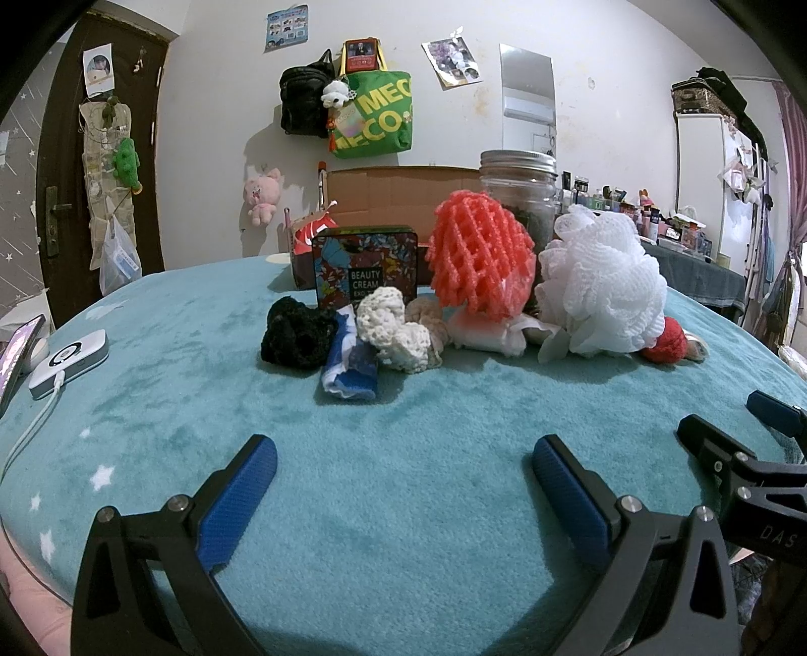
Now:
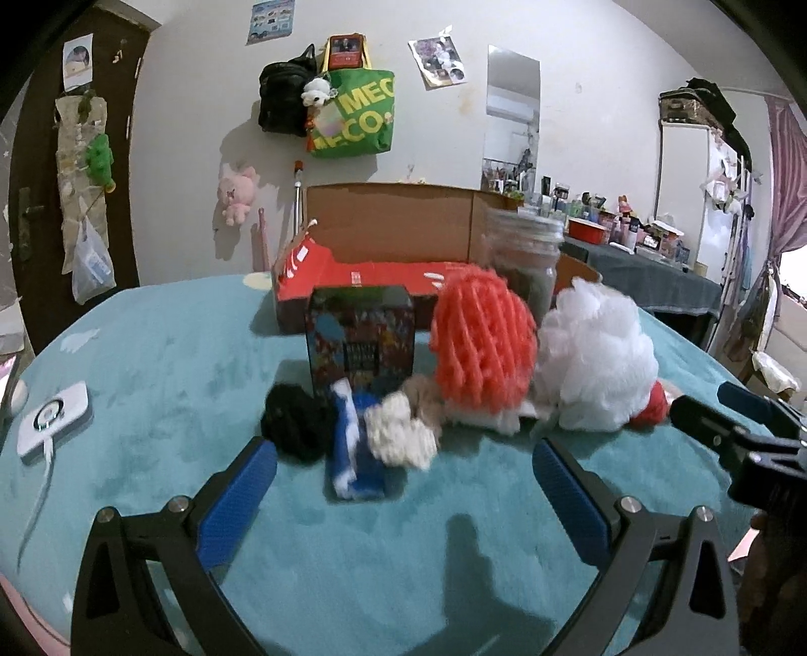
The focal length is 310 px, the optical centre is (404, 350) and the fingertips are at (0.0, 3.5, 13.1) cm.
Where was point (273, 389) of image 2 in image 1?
[275, 304]
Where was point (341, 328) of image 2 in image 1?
[346, 254]
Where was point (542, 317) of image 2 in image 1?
[543, 247]
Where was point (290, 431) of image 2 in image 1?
[286, 336]
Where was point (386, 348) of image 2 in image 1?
[390, 275]
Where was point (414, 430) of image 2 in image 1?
[408, 325]
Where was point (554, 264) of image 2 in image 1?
[552, 197]
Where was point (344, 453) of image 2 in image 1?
[337, 355]
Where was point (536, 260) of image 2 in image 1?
[533, 190]
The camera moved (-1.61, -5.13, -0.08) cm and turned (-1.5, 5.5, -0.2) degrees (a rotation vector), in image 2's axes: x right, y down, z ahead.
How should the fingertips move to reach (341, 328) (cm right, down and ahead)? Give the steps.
Same point in image 1: (346, 254)
Lens distortion: small
With the camera's turn undone = (346, 254) rotated by (1.5, -5.5, 0.2) degrees = (314, 242)
Shift in y = 242 − 328 = -86 px
Pixels from centre = 242 − 350 = -108 px
Depth = (focal length × move down − pixels from centre × move ahead) ÷ shift = (310 × (-5.13) − (-108) × (-0.08)) ÷ (-86) = (-1590.3 − 8.64) ÷ (-86) = -1598.94 ÷ (-86) = 18.6 cm
Right of the camera = (x − centre x) × depth ÷ focal length = (341 − 404) × 18.6 ÷ 310 = -3.8 cm
Down from the camera = (y − centre y) × depth ÷ focal length = (328 − 350) × 18.6 ÷ 310 = -1.3 cm
From the fingertips = (right, down, depth) − fingertips = (-3.8, -1.3, 18.6) − (0.0, 3.5, 13.1) = (-3.8, -4.8, 5.5) cm
Would the fingertips close on that exact spot? no
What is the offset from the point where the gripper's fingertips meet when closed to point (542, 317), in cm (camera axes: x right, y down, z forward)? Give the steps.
Same point in image 1: (543, 247)
Lens distortion: too large to triangulate
Estimated depth ≈ 19.3 cm
Right of the camera ≈ 9.3 cm
Down from the camera ≈ -2.2 cm
From the fingertips = (right, down, depth) − fingertips = (9.3, -2.2, 19.3) − (0.0, 3.5, 13.1) = (9.3, -5.7, 6.2) cm
Would the fingertips close on that exact spot? no
